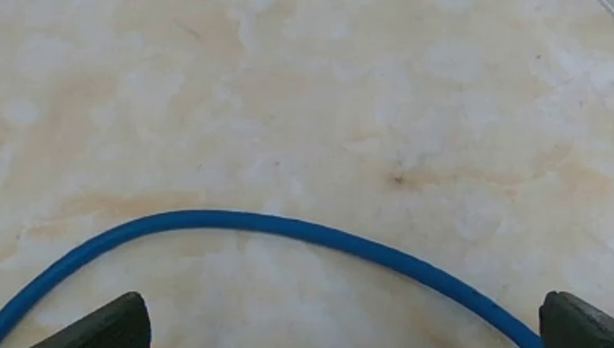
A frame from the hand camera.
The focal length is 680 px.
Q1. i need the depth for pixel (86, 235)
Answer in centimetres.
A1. 23.8 centimetres or so.

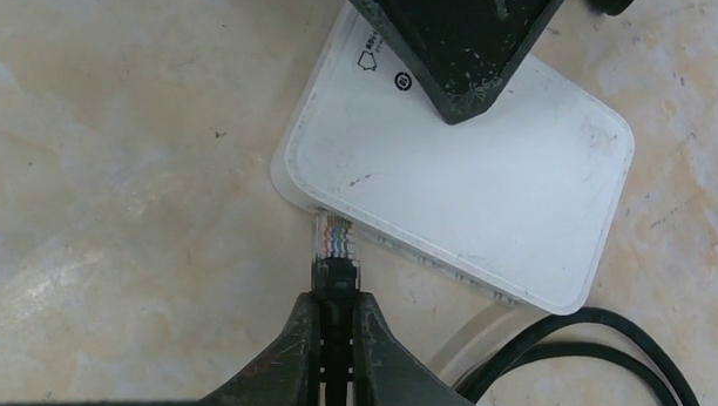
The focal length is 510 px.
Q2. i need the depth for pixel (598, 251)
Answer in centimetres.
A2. 16.0 centimetres or so.

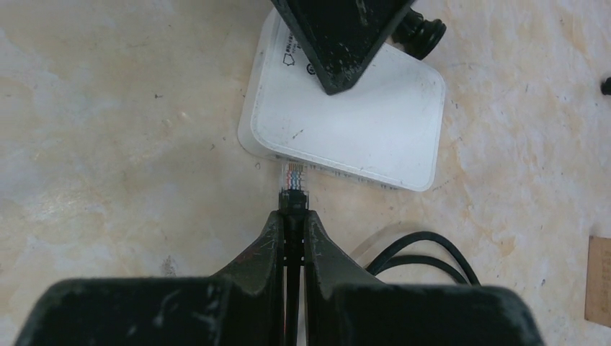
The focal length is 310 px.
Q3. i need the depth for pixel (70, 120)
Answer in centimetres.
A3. 11.8 centimetres or so.

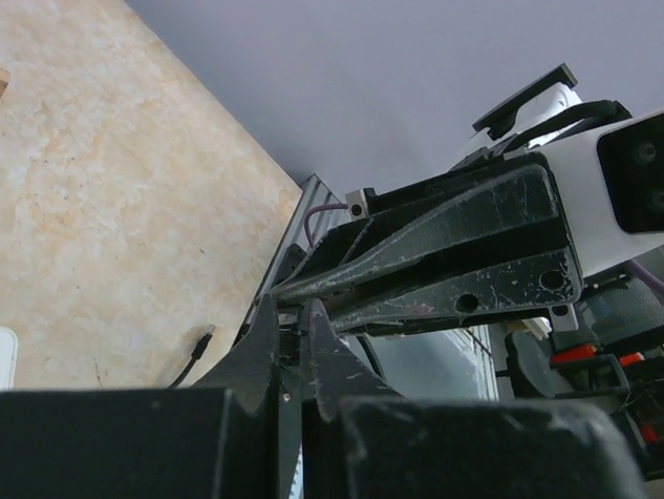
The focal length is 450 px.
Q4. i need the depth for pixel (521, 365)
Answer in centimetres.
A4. 194.3 centimetres or so.

